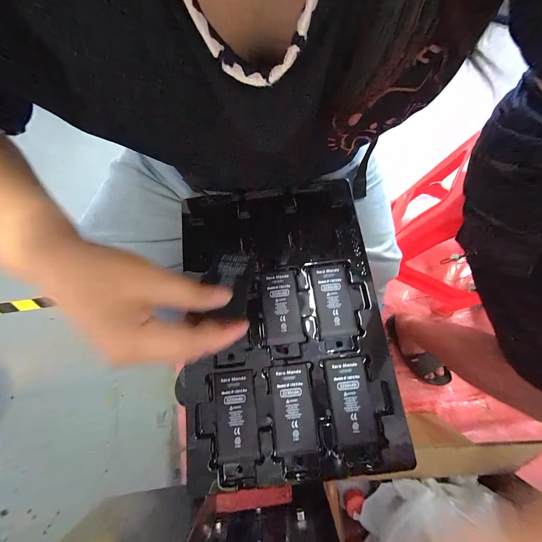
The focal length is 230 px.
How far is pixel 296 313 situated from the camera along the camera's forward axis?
0.275m

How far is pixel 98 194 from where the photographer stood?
375mm

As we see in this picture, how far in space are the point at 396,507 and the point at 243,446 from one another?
0.455 metres

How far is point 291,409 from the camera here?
24.7 cm

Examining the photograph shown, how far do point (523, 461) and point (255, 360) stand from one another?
1.866 ft

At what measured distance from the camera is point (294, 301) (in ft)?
0.915

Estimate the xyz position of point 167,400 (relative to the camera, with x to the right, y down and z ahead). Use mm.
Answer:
(-370, 461, 837)

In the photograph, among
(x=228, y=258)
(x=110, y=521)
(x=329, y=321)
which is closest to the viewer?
(x=228, y=258)

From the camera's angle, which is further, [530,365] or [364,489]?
[364,489]

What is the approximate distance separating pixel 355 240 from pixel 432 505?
547mm

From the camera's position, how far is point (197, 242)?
0.304m

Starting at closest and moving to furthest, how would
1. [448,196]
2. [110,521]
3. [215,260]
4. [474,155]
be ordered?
[215,260] < [474,155] < [448,196] < [110,521]

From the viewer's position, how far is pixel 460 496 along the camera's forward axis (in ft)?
1.509

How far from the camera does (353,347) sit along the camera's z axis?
26.2cm

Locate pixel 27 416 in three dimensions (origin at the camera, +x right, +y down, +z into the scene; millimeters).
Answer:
(-884, 527, 852)

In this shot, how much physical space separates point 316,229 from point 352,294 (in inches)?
3.69

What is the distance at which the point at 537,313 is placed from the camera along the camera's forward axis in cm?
34.7

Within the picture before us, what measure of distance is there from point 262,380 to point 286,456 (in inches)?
2.92

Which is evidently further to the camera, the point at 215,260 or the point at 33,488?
the point at 33,488

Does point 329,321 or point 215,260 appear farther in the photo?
point 215,260

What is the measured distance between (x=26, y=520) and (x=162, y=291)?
3.915 feet

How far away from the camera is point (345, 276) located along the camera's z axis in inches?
11.14

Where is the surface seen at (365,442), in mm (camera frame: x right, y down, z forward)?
(95, 172, 236)
